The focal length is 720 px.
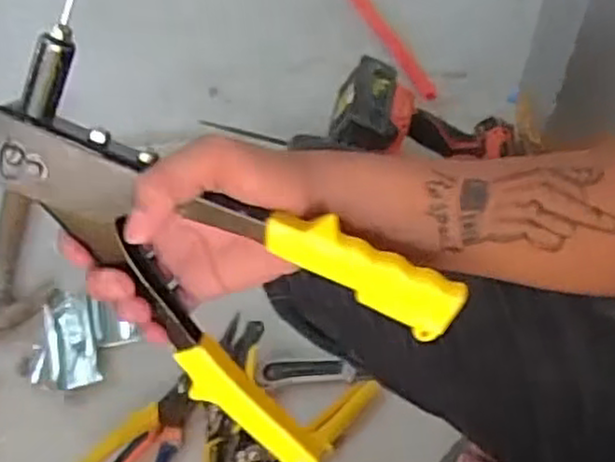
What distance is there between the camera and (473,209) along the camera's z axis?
1.319 ft

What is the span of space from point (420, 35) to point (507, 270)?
2.495 feet

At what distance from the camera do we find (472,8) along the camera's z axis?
109.4 centimetres

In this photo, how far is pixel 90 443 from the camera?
0.745 meters

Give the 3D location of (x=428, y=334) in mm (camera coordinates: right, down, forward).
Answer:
(66, 55, 380)

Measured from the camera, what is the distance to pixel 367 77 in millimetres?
795

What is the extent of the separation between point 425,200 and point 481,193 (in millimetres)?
33

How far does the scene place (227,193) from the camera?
0.366 metres

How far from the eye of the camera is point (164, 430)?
741 mm

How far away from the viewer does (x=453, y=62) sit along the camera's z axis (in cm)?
112.1

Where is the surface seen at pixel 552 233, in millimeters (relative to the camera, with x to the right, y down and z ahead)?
(142, 1, 404)

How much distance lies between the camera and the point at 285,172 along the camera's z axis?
14.71 inches

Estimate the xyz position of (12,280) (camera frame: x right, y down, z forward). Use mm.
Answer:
(-333, 56, 844)

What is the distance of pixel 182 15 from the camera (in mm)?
1164

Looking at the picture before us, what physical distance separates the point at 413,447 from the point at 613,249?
0.389 m
